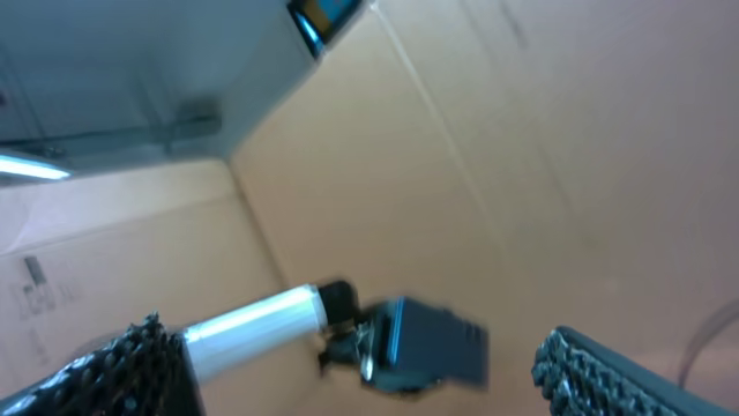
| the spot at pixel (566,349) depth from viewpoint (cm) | 8.7 |
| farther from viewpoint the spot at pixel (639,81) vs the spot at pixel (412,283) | spot at pixel (412,283) |
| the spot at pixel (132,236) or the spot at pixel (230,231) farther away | spot at pixel (230,231) |
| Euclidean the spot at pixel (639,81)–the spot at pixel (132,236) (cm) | 112.7 |
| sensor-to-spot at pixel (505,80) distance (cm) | 60.3 |
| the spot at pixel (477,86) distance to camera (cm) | 63.3 |
